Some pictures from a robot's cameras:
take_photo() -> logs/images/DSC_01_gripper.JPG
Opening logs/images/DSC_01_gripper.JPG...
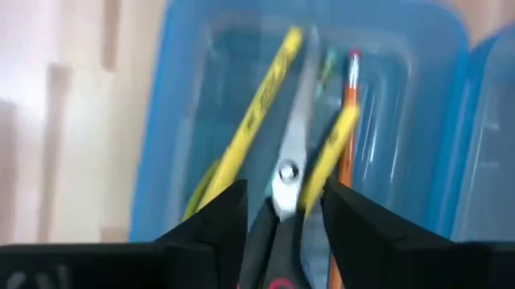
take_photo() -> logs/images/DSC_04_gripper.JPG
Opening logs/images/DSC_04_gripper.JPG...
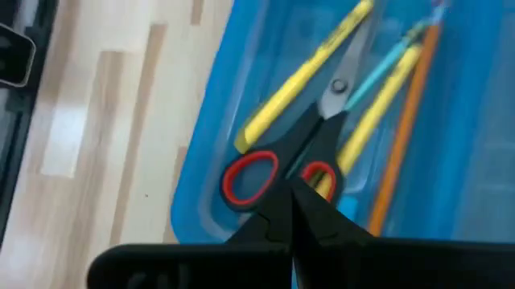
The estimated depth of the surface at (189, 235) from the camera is eighteen centimetres.
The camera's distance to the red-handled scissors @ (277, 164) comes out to seventeen centimetres.
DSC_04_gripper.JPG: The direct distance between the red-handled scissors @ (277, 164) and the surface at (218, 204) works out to five centimetres.
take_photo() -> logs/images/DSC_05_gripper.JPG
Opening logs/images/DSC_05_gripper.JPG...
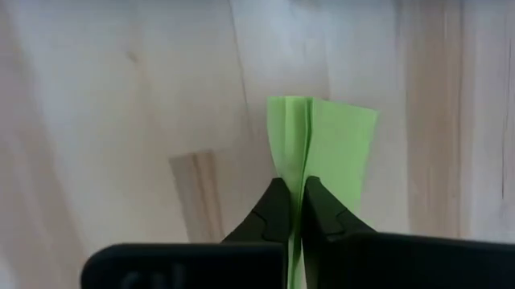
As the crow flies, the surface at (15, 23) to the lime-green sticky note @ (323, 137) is fifteen centimetres.
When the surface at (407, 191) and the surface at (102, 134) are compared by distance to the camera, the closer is the surface at (102, 134).
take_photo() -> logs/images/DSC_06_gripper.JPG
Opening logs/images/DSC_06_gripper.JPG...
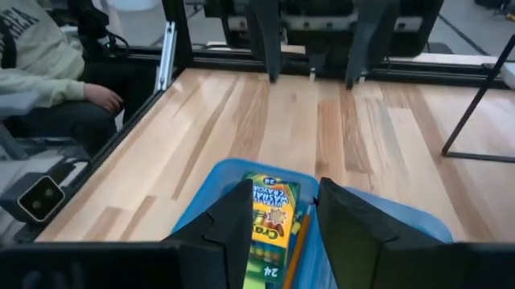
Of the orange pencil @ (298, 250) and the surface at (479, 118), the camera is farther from the surface at (479, 118).
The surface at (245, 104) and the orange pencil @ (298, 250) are thirty-two centimetres apart.
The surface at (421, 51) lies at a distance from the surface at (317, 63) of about thirty-six centimetres.
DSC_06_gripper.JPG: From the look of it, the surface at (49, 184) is thirty-one centimetres from the camera.
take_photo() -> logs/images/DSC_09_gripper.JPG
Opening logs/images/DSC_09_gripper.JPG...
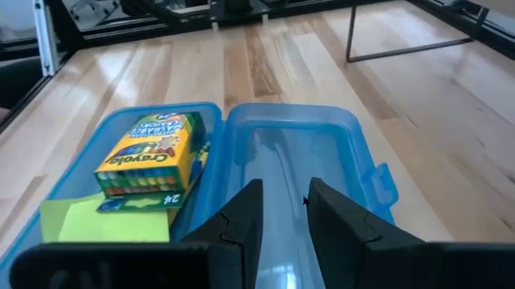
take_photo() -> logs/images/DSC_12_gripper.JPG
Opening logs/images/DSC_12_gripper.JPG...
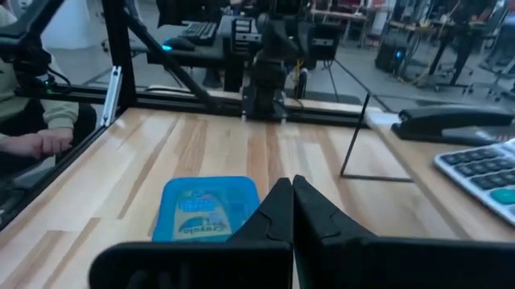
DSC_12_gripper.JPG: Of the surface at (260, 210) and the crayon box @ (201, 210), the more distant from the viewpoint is the crayon box @ (201, 210).
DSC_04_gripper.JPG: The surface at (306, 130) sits seventeen centimetres from the camera.
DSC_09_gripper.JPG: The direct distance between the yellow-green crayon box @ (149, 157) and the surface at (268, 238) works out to twelve centimetres.
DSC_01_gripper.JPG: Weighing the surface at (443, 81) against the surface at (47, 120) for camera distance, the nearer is the surface at (443, 81).
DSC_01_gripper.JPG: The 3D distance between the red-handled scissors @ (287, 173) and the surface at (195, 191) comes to six centimetres.
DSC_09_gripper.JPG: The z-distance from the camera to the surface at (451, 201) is twenty-two centimetres.
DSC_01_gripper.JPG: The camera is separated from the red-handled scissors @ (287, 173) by twelve centimetres.
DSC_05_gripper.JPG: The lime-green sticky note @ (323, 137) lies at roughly thirteen centimetres from the camera.
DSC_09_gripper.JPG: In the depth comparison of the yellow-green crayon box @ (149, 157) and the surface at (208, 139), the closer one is the yellow-green crayon box @ (149, 157).
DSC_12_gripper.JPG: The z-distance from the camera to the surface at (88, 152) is fifty centimetres.
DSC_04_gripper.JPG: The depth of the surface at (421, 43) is seventeen centimetres.
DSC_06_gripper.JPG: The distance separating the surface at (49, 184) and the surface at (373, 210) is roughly thirty-seven centimetres.
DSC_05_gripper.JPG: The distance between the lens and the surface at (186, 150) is thirteen centimetres.
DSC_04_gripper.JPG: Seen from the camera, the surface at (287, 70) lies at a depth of nineteen centimetres.
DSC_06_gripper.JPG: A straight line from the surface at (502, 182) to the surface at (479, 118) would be seventeen centimetres long.
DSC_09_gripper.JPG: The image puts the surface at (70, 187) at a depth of twenty-four centimetres.
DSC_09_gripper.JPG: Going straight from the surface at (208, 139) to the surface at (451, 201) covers twenty-four centimetres.
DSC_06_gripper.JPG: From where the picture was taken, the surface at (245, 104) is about fifty-two centimetres away.
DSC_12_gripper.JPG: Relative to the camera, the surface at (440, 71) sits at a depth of three hundred ninety-one centimetres.
